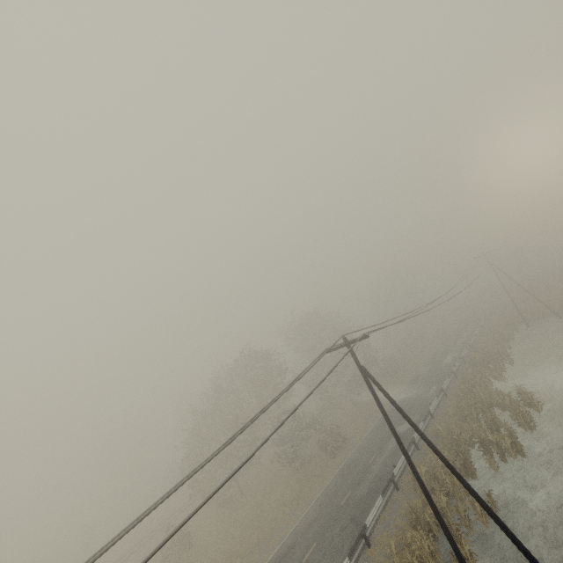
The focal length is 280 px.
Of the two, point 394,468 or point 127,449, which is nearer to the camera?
point 394,468

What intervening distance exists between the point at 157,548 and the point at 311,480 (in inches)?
1098

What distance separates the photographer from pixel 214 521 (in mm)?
30500

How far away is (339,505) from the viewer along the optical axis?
2239 centimetres

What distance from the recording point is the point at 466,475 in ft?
62.8

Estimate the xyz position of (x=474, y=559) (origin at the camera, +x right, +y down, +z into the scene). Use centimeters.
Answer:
(966, 1393, 1409)

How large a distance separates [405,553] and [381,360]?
28512 millimetres

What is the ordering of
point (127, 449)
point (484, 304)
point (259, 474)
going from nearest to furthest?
point (259, 474) → point (484, 304) → point (127, 449)

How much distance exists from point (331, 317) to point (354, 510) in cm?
2599

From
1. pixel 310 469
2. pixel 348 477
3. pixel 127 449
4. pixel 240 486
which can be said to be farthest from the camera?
pixel 127 449

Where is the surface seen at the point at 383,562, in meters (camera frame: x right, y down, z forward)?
(5.84, 16.01, 16.03)

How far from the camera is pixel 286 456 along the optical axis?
31797 mm

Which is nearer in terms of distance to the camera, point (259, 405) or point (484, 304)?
point (259, 405)

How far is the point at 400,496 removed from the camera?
2038 centimetres

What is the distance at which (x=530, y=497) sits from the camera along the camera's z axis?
625 inches

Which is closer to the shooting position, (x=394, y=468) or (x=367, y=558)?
(x=367, y=558)
